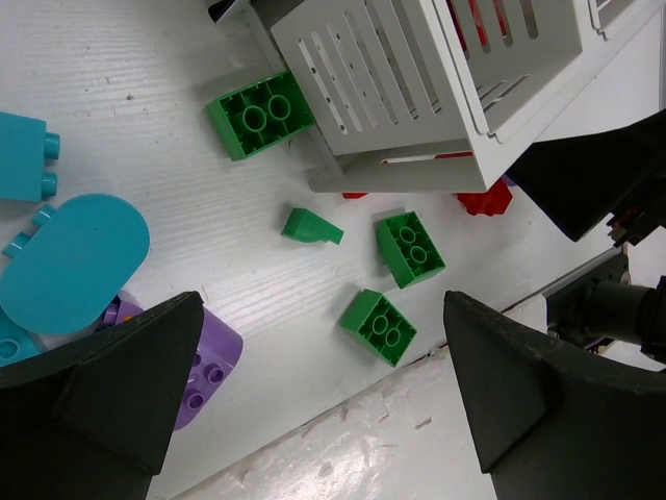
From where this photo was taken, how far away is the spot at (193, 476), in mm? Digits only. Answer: 236
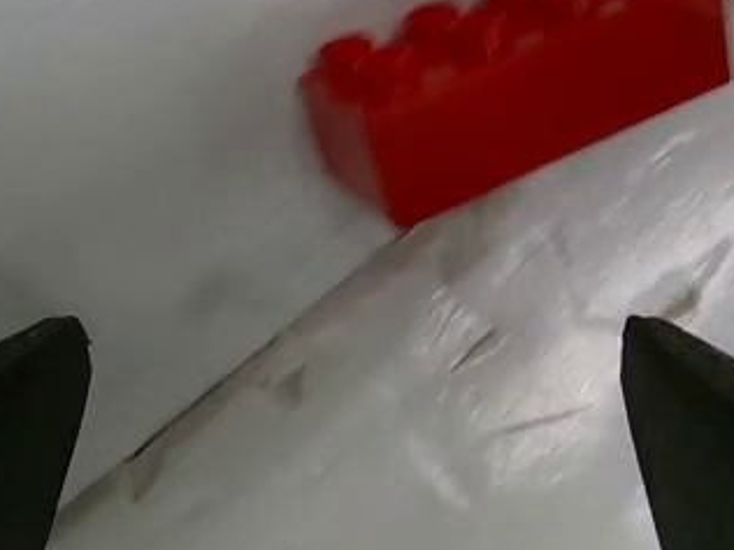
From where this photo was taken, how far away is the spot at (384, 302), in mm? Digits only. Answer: 172
